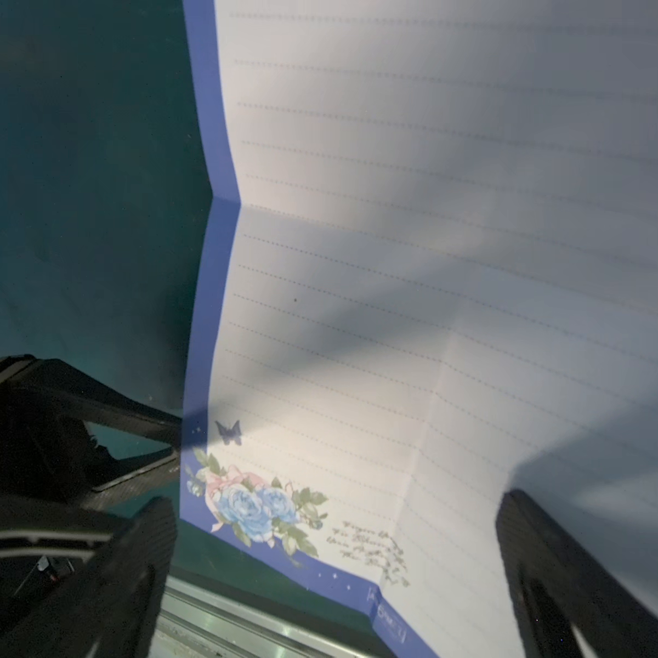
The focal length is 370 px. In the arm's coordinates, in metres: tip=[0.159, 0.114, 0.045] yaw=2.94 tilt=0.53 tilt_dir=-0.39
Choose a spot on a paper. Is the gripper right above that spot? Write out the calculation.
Paper: pixel (537, 275)
Spot straight below the gripper: (383, 430)
Offset right in the image ≈ 0.035 m
Offset up in the image ≈ 0.057 m
Image right, in the arm's axes = (cos(yaw), sin(yaw)) = (cos(2.94), sin(2.94)) = (-0.980, 0.200)
Image up, in the arm's axes = (-sin(yaw), cos(yaw)) = (-0.200, -0.980)
Move = offset right × image right + offset up × image up = 0.035 × (-0.980, 0.200) + 0.057 × (-0.200, -0.980) = (-0.046, -0.049) m
Goal = tip + move = (0.159, 0.114) + (-0.046, -0.049) = (0.113, 0.065) m
Distance to move = √((-0.046)² + (-0.049)²) = 0.067 m
Lined up (within 0.02 m)? 0.067 ≥ 0.02, so no
